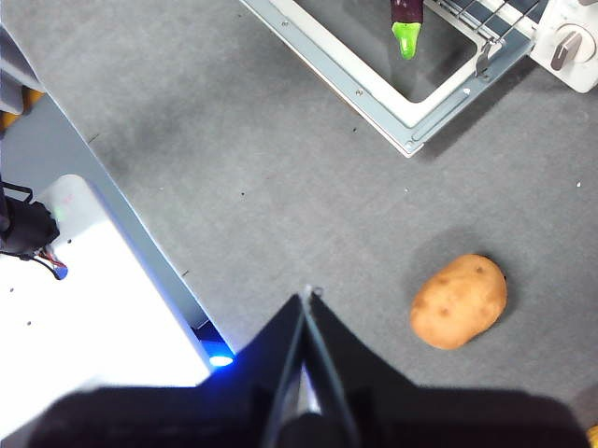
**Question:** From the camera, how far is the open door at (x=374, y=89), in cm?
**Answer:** 42.1

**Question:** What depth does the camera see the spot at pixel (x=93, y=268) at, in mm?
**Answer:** 486

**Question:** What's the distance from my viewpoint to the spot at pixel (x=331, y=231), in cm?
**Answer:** 44.3

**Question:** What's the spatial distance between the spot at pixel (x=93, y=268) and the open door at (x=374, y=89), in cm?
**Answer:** 36.9

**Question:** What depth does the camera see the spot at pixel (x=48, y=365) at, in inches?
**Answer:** 18.5

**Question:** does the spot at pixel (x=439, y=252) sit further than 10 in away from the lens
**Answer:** yes

